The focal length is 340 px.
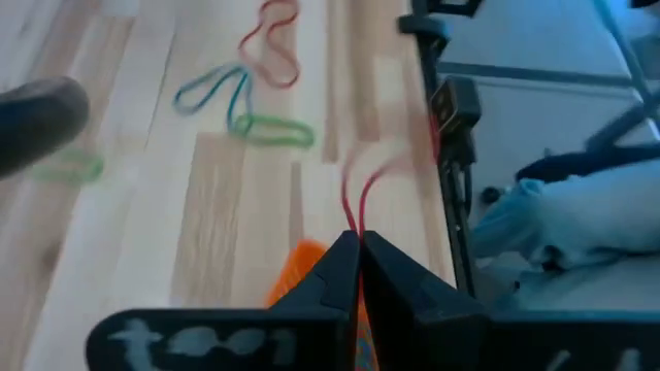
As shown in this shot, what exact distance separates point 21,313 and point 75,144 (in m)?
0.142

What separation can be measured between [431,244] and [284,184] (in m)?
0.142

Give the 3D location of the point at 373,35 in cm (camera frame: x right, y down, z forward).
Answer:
(4.9, -18.1, 39.3)

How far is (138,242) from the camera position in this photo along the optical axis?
26.8 cm

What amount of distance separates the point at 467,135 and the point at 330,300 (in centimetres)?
27.5

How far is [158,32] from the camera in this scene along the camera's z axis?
35.8 cm

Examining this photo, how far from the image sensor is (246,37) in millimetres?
369

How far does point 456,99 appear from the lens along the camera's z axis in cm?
29.6

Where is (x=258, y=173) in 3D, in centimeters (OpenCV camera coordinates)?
(-6.7, -1.4, 30.4)

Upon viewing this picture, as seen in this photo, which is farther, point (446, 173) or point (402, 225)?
point (446, 173)

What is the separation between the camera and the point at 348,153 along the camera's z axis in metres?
0.324

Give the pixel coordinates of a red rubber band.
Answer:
(356,196)

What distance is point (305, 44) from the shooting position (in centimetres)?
37.5

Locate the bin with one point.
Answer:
(301, 264)

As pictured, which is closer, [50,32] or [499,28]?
[50,32]

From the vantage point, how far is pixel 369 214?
0.300 metres

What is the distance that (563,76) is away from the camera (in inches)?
62.02

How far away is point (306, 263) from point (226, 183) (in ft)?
0.387

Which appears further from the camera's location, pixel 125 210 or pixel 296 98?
pixel 296 98
